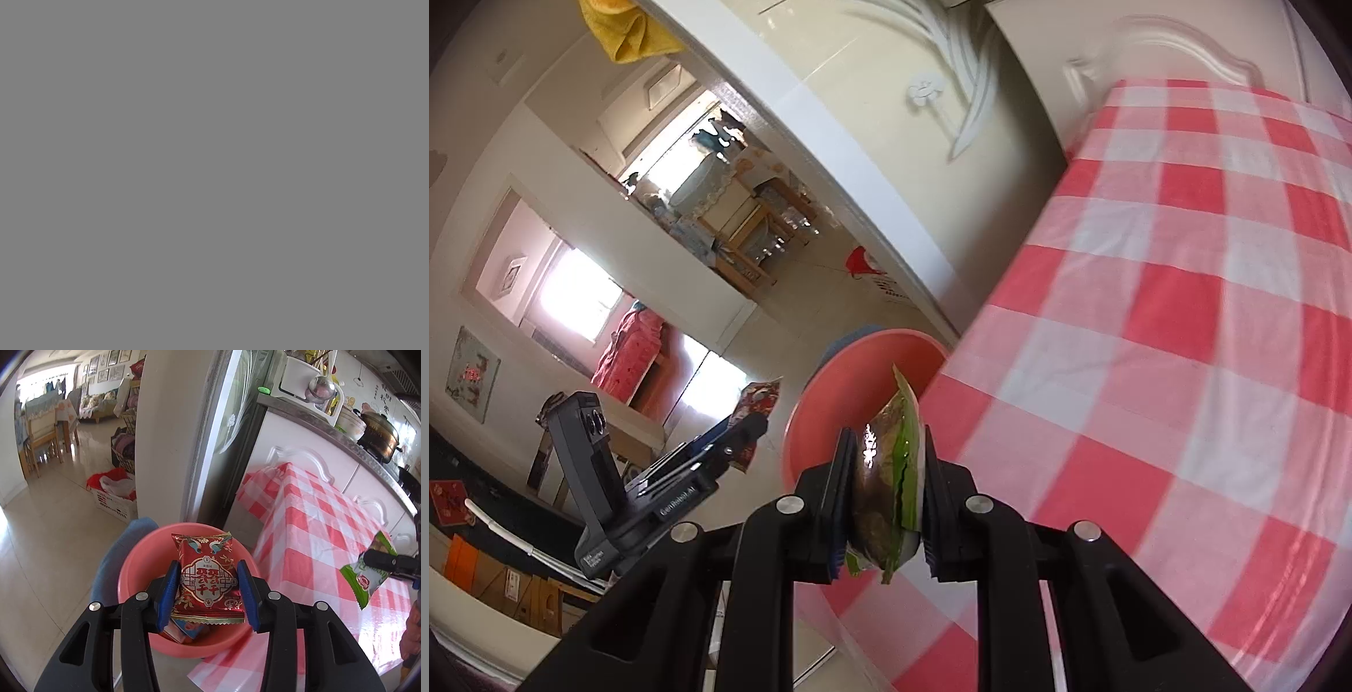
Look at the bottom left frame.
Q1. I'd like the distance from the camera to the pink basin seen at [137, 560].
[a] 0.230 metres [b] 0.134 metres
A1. [a]

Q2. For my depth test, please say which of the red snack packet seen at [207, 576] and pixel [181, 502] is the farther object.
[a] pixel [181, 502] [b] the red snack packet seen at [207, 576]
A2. [a]

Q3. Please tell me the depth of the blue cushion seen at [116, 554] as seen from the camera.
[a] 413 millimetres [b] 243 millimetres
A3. [b]

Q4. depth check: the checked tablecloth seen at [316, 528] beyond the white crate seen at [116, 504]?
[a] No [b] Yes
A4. [a]

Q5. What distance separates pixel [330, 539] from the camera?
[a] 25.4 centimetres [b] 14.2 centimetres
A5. [a]

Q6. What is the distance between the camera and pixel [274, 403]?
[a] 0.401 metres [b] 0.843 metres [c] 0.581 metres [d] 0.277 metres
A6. [a]

